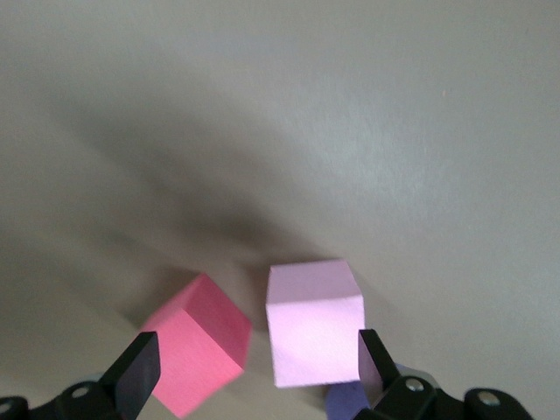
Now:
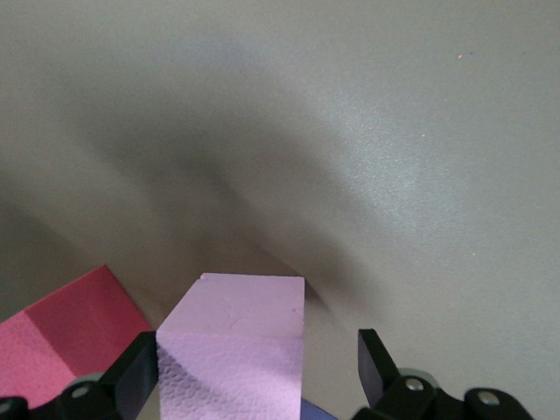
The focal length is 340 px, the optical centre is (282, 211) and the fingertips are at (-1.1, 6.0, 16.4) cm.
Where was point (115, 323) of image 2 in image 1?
[224, 312]
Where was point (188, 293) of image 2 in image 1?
[270, 281]
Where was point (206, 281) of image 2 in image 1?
[278, 271]
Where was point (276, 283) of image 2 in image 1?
[328, 266]
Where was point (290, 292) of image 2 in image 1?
[340, 270]
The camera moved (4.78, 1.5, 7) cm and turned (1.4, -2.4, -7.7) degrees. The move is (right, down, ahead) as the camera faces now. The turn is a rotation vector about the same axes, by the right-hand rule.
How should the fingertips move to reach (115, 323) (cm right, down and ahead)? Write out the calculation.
In image 1: (224, 312)
Lens distortion: small
Corrected for the turn = (224, 312) rotated by (-1.4, 2.4, 7.7) degrees = (225, 313)
Shift in x = 225 - 115 = 110 px
Pixels from centre = 225 - 282 = -57 px
Depth = (focal length · move right - pixels from centre · move ahead) / shift = (340 · 4.78 - (-57) · 7) / 110 = (1625.2 - (-399)) / 110 = 2024.2 / 110 = 18.4 cm
Right of the camera = (x - centre x) · depth / focal length = (115 - 282) · 18.4 / 340 = -9.0 cm
Down from the camera = (y - centre y) · depth / focal length = (323 - 211) · 18.4 / 340 = 6.1 cm
From the fingertips = (right, down, depth) - fingertips = (-9.0, 6.1, 18.4) - (-1.1, 6.0, 16.4) = (-7.9, 0.1, 2.0) cm
Between the fingers? no
